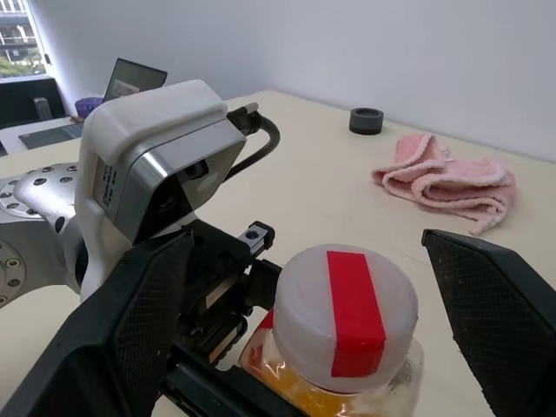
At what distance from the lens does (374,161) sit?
55.5cm

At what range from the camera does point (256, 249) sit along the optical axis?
0.171 meters

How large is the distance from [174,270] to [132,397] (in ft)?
0.098

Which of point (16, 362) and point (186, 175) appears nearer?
point (186, 175)

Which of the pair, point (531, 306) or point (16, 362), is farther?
point (16, 362)

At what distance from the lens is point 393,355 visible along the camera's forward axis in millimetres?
88

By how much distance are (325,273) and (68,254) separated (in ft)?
0.441

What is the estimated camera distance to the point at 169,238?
8.9 centimetres

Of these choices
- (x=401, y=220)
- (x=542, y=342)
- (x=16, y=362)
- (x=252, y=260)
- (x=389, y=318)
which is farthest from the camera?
(x=401, y=220)

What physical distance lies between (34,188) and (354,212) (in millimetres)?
341

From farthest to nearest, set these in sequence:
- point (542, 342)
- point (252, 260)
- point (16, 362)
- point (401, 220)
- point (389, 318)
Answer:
point (401, 220), point (16, 362), point (252, 260), point (389, 318), point (542, 342)

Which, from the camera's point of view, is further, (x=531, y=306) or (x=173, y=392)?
(x=173, y=392)

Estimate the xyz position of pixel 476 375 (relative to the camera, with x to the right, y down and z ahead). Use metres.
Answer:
(0.046, 0.038, 0.077)

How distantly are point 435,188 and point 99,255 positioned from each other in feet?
1.356

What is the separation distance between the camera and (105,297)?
64 millimetres

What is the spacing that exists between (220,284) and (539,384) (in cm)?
11.1

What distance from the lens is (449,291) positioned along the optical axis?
89mm

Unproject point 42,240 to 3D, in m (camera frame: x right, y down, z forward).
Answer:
(-0.122, 0.017, 0.179)

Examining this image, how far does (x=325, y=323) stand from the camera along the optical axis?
0.086 meters

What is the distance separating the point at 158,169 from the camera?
0.328ft

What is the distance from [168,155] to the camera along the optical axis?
103 millimetres

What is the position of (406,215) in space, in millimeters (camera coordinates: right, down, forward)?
(164, 9, 427)

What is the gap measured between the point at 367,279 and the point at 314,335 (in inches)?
0.86
